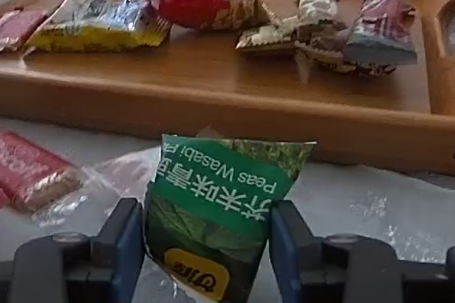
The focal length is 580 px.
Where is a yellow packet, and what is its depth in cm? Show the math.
Location: (91, 21)
Edges: (45, 20), (165, 20)
Apparent span = 165 − 45 = 120 px
Physical span ≈ 7.6 cm
Distance from the camera = focal length × physical span / apparent span = 580 × 7.6 / 120 = 36.7 cm
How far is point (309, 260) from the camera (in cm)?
9.9
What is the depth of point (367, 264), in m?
0.087
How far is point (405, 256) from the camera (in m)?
0.179
